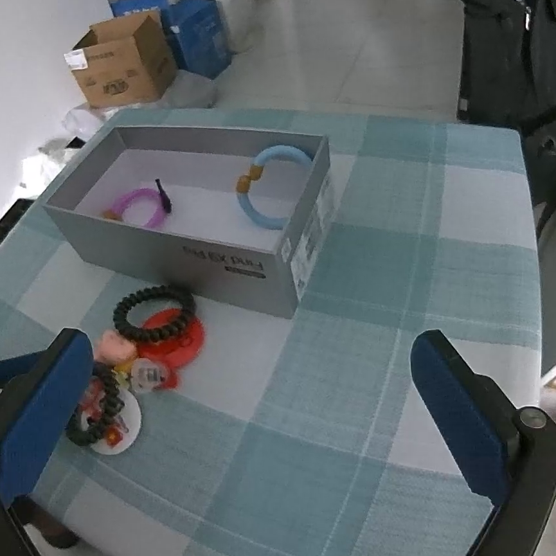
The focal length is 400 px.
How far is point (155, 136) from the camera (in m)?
0.303
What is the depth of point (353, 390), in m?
0.190
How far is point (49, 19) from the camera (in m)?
0.985
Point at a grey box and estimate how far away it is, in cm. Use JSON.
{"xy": [209, 250], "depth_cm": 20.4}
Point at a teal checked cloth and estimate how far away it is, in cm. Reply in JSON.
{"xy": [294, 476], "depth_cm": 16.5}
